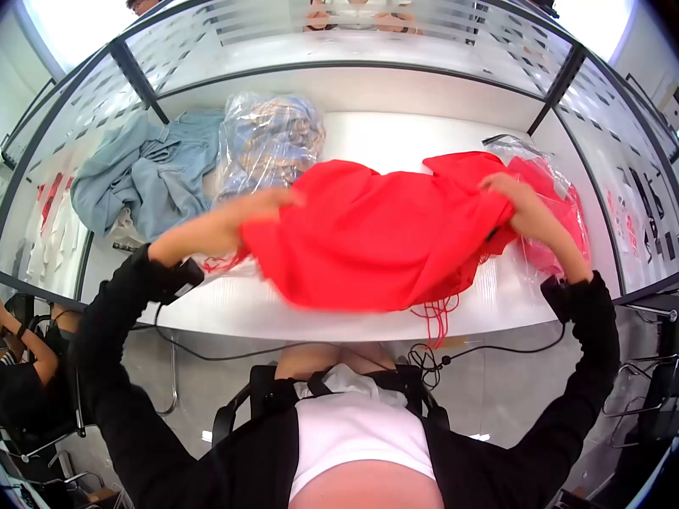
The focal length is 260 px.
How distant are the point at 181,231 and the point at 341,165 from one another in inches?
11.87

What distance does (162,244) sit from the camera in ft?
0.760

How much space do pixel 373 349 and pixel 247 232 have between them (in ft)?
1.500

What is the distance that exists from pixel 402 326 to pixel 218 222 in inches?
12.64

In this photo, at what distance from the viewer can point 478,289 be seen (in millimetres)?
435

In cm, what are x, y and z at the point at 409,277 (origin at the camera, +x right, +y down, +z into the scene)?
(8.7, 2.9, 31.6)

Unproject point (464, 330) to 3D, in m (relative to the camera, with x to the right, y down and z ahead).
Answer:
(0.221, 0.133, 0.412)

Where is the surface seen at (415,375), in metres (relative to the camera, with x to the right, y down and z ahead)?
(0.199, 0.309, 0.602)

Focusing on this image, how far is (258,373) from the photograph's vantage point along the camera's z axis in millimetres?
609

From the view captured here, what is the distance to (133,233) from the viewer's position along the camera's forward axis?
14.91 inches

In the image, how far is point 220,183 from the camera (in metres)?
0.436

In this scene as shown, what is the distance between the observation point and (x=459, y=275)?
392 millimetres

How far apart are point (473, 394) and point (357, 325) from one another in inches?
39.72

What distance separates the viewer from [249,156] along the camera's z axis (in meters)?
0.436

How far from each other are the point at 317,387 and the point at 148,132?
2.031 ft

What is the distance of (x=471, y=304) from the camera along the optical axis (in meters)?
0.425

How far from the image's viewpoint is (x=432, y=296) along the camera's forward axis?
1.313 feet
